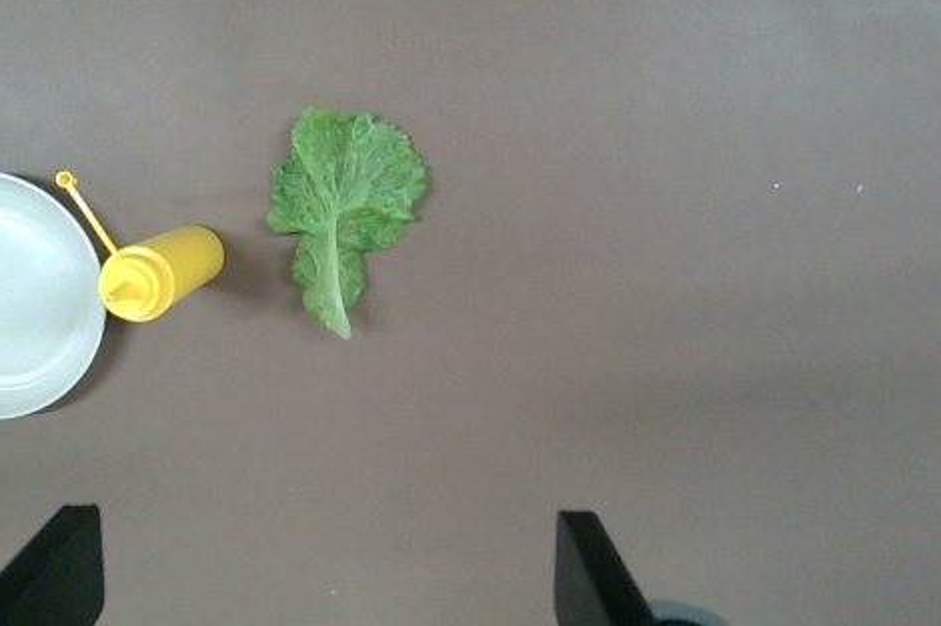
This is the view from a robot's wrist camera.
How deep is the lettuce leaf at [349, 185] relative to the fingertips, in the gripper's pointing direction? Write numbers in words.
Seventeen inches
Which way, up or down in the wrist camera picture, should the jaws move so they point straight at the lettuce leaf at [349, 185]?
Up
